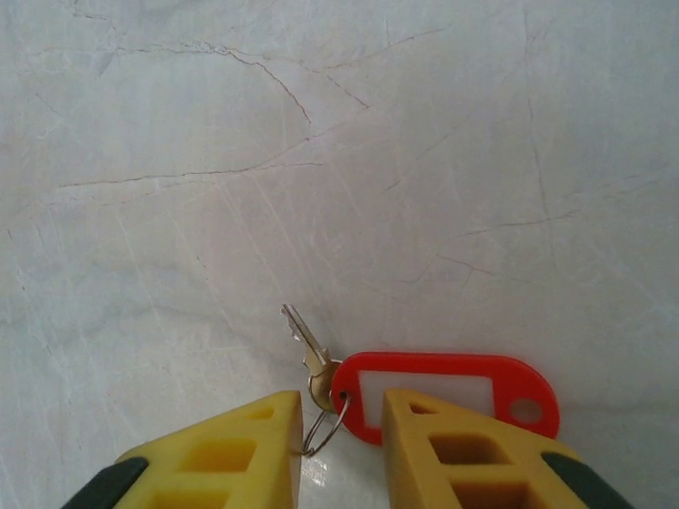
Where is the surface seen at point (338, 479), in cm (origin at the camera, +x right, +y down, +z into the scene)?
(0.1, 5.6, 10.4)

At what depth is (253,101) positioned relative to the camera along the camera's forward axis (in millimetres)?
125

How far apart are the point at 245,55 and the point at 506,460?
12.5cm

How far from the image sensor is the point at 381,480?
98mm

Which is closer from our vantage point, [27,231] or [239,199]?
[239,199]

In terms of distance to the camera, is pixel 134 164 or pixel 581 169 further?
pixel 134 164

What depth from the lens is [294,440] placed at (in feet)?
0.266

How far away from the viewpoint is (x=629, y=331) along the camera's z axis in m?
0.078

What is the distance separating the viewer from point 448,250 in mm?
95

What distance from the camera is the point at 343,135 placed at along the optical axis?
0.110m

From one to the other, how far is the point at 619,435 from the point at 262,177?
103mm

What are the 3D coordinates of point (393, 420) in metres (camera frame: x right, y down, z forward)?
(0.011, 0.031, 0.078)

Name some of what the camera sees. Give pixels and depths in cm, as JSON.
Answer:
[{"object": "red tag", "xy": [445, 388], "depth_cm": 9.1}, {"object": "keys", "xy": [302, 338], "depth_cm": 10.9}]

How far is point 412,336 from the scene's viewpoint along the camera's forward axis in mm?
98

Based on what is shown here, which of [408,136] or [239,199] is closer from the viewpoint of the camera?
[408,136]

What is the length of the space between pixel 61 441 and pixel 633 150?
20.0 cm

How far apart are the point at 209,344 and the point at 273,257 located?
34mm

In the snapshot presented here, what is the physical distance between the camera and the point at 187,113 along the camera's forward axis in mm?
137
